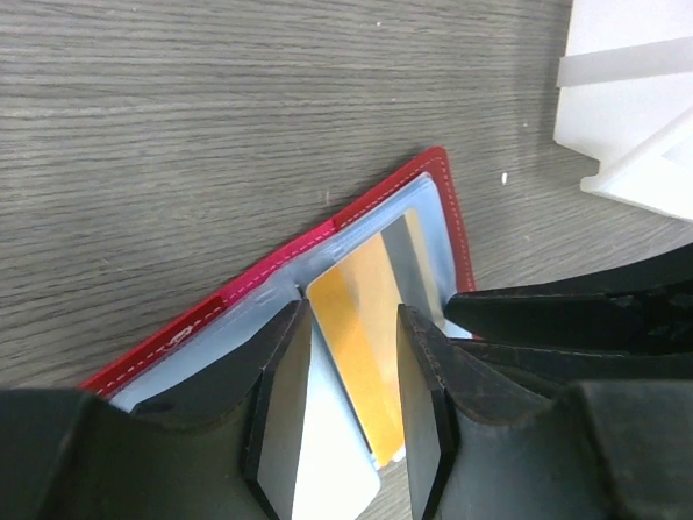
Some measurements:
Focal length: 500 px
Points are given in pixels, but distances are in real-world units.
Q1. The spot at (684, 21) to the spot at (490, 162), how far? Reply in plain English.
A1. Best guess: 3.7 inches.

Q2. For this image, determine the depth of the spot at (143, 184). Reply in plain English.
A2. 5.2 inches from the camera.

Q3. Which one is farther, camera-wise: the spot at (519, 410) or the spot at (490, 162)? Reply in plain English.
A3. the spot at (490, 162)

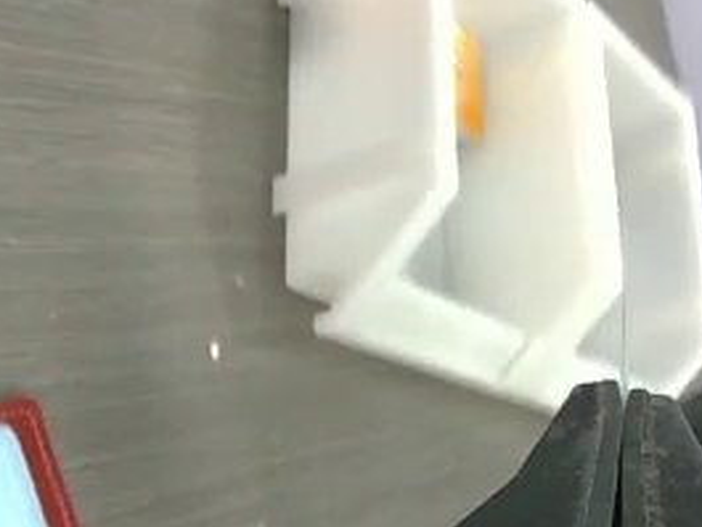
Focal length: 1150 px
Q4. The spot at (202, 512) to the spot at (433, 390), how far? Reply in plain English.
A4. Best guess: 5.5 inches.

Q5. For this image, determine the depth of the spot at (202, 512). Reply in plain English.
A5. 15.0 inches from the camera.

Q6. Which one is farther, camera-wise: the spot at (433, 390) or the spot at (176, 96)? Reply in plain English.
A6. the spot at (433, 390)

